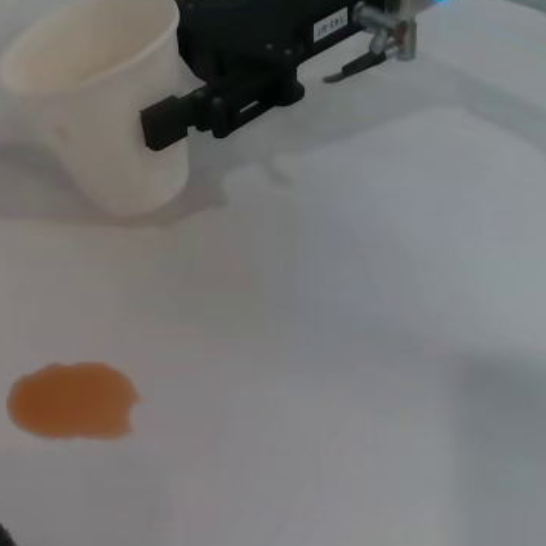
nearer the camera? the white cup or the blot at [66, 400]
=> The blot.
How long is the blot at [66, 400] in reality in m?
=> 0.048 m.
